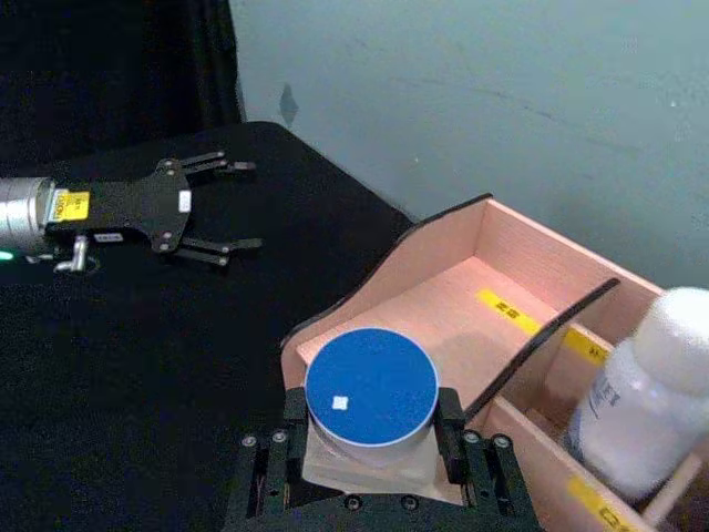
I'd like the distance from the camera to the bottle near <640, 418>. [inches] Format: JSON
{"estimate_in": 6.9}
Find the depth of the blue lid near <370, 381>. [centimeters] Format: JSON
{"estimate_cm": 15.0}
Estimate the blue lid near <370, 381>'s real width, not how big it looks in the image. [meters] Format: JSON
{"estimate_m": 0.045}
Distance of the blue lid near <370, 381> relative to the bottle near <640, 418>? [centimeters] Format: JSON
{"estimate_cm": 11.5}
